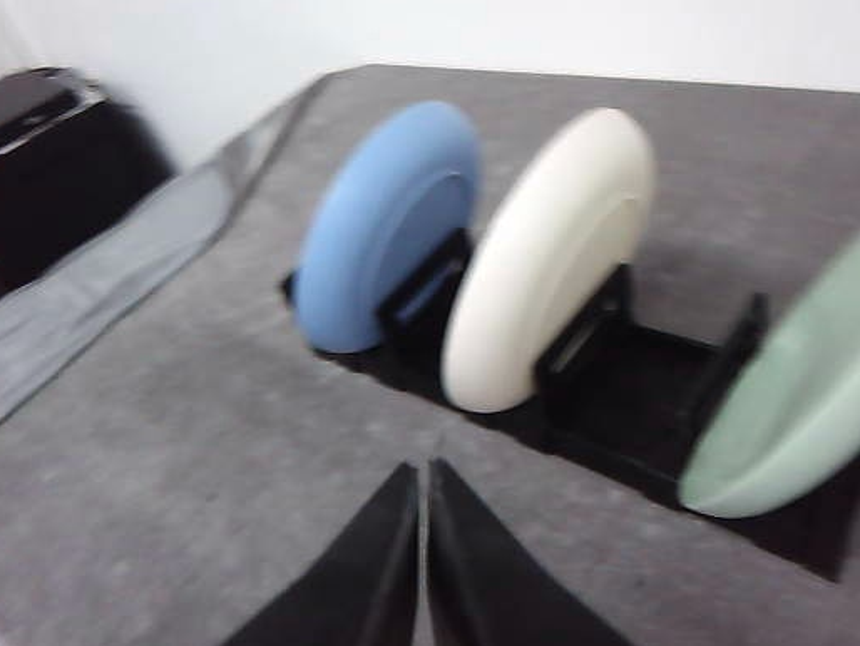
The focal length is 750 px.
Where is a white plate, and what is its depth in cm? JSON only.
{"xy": [568, 223], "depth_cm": 38.1}
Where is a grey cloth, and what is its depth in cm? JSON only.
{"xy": [178, 474], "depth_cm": 57.1}
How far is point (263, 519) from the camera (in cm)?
51.0
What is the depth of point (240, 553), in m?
0.493
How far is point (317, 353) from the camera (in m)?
0.633
